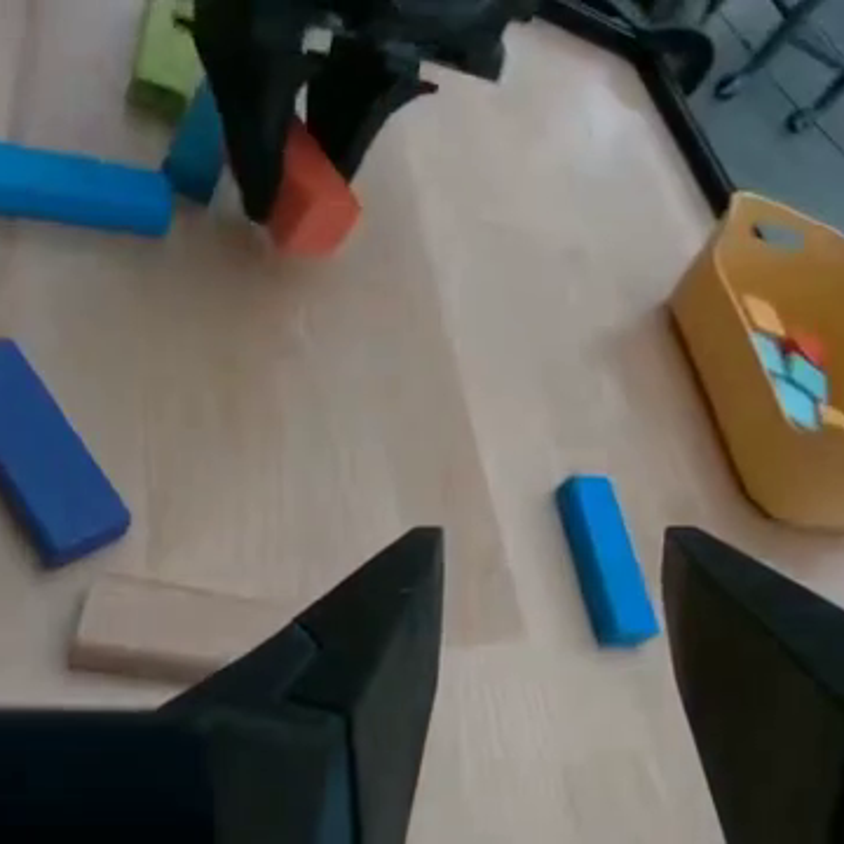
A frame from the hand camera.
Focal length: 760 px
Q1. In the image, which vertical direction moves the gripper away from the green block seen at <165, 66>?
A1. down

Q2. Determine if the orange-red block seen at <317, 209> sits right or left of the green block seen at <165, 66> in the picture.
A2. right

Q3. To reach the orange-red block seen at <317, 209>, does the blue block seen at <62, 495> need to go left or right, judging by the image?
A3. right

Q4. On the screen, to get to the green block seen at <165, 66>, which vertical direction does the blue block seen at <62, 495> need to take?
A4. up

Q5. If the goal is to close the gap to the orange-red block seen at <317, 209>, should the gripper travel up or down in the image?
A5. up

